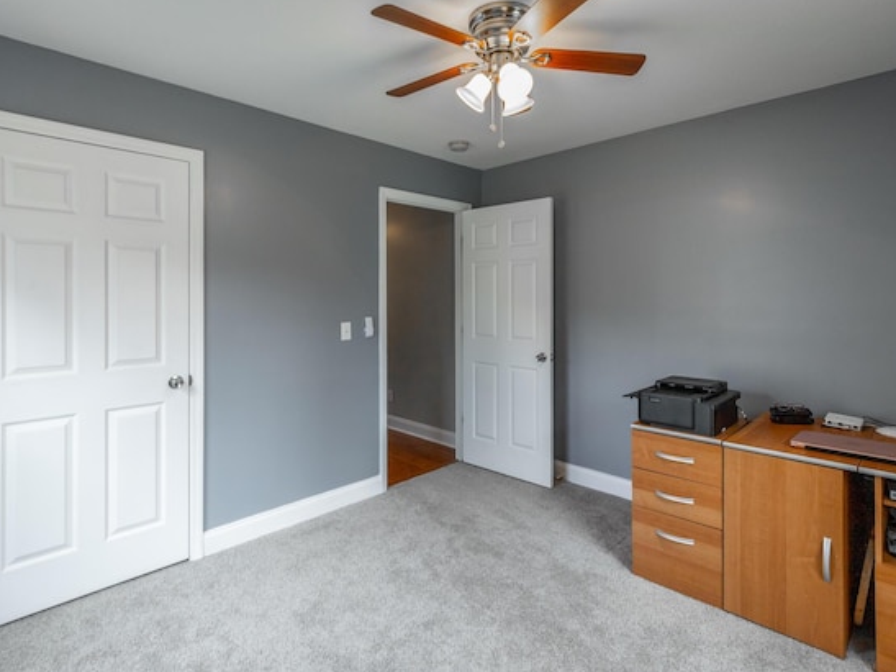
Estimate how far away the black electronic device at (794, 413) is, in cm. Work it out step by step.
Edge pixels: (769, 413), (813, 414)
Actual size ≈ 21.3 cm
Apparent size = sqrt((813 - 769)^2 + (414 - 413)^2) = 44 px
Focal length ≈ 500 px
Distance = focal length * actual size / apparent size = 500 * 21.3 / 44 = 242.0 cm
